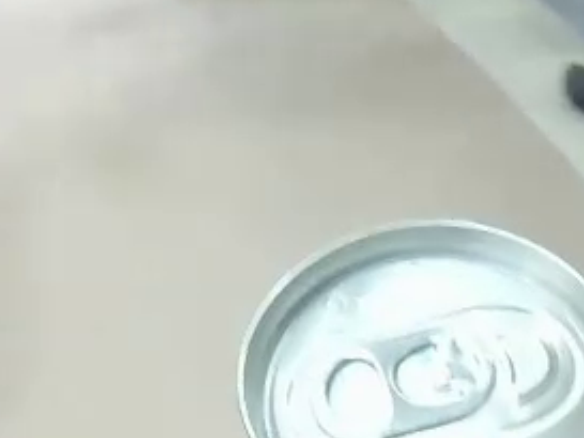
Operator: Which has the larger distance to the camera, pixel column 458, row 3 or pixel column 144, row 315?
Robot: Between pixel column 458, row 3 and pixel column 144, row 315, the object deeper in the scene is pixel column 458, row 3.
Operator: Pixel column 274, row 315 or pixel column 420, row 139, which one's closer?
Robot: Of pixel column 274, row 315 and pixel column 420, row 139, the one nearer the lens is pixel column 274, row 315.
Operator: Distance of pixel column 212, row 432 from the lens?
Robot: The image puts pixel column 212, row 432 at a depth of 24.1 centimetres.
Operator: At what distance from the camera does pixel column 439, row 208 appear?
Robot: Relative to the camera, pixel column 439, row 208 sits at a depth of 31.0 centimetres.
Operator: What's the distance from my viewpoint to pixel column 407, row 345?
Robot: From where the picture was taken, pixel column 407, row 345 is about 10.1 centimetres away.
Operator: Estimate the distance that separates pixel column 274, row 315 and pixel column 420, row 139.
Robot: Straight-line distance, pixel column 274, row 315 to pixel column 420, row 139: 25.4 centimetres.
